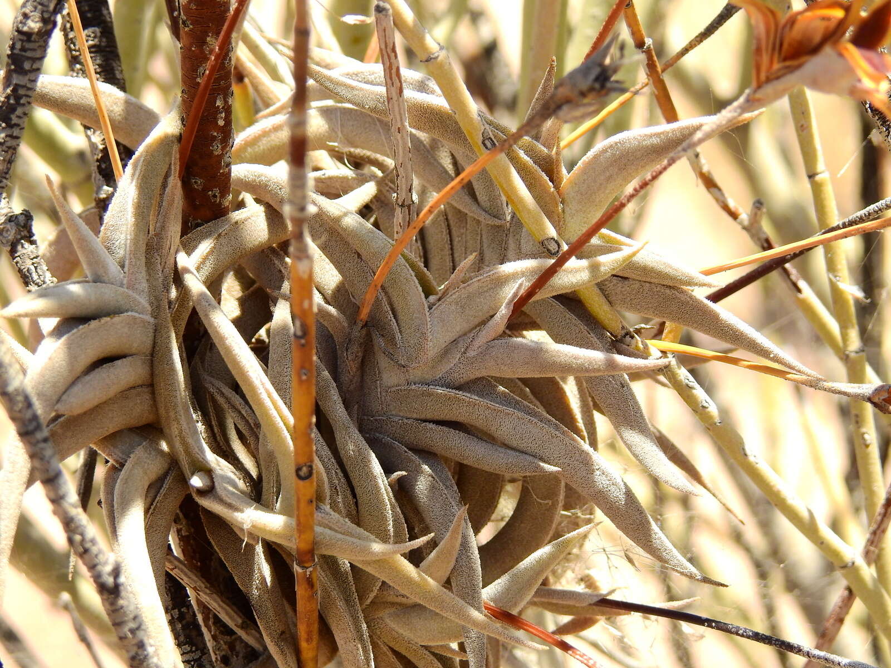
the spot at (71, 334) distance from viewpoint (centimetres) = 22.3
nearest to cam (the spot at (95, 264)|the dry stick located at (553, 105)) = dry stick located at (553, 105)
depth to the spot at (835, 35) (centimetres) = 17.9
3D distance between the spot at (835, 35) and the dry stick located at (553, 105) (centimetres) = 4.4
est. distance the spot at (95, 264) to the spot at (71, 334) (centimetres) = 1.9
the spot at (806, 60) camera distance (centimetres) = 18.1
